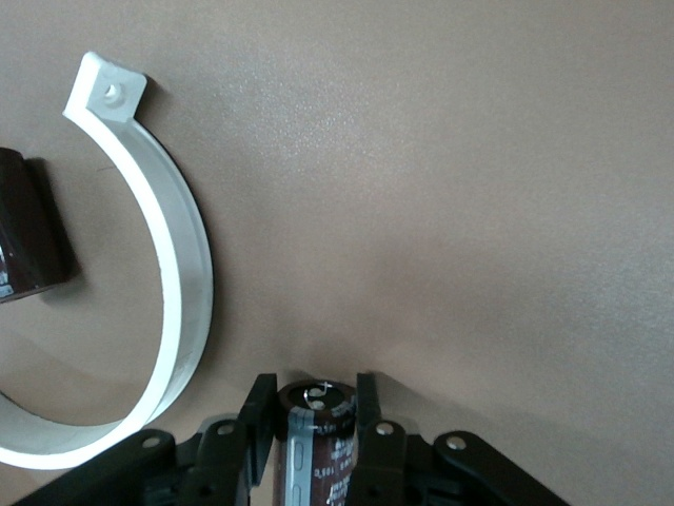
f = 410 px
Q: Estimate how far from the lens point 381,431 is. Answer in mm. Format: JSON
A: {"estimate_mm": 117}
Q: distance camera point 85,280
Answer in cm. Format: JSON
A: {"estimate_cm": 18.5}
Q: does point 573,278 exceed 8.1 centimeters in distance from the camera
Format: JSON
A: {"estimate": true}
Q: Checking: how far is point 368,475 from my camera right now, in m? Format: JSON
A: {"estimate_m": 0.090}
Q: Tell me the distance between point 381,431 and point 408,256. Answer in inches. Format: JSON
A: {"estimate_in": 2.5}
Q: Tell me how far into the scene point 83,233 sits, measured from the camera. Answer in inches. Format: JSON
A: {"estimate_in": 7.2}
